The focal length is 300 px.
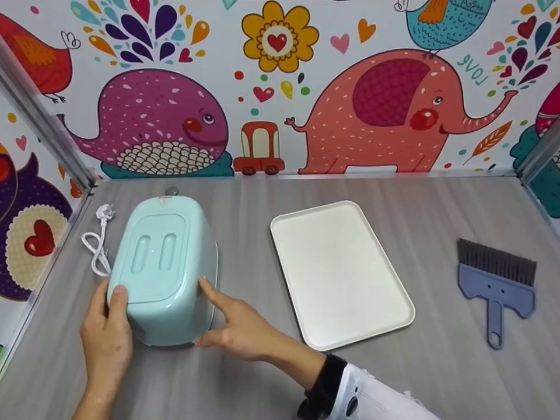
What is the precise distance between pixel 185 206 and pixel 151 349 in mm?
260

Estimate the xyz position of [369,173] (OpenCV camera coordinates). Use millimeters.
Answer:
(245, -101, 831)

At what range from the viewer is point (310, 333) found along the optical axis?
552 mm

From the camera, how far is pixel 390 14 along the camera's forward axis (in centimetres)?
53.4

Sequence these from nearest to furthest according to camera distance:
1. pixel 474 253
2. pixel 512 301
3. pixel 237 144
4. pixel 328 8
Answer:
pixel 328 8 < pixel 512 301 < pixel 474 253 < pixel 237 144

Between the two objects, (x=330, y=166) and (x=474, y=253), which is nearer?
(x=474, y=253)

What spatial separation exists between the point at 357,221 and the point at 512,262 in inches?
12.95

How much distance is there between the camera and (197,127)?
0.72 m

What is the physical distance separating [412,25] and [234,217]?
0.53m

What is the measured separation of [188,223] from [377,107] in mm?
485

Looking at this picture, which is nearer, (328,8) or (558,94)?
(328,8)

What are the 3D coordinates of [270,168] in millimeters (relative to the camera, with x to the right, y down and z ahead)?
(-27, -112, 827)

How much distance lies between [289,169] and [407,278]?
403mm

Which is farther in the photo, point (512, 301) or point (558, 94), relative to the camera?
point (558, 94)

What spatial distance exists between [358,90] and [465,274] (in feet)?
1.46

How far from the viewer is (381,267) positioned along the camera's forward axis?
2.043 feet

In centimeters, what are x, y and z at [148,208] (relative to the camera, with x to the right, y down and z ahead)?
(-22.9, -0.3, 53.3)

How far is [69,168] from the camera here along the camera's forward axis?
78.6cm

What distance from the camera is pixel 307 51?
58.7 centimetres

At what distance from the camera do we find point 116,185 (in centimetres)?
80.3

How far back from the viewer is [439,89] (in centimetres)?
64.9

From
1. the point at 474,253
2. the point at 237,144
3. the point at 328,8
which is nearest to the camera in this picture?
the point at 328,8

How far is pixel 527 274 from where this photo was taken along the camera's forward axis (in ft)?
2.02
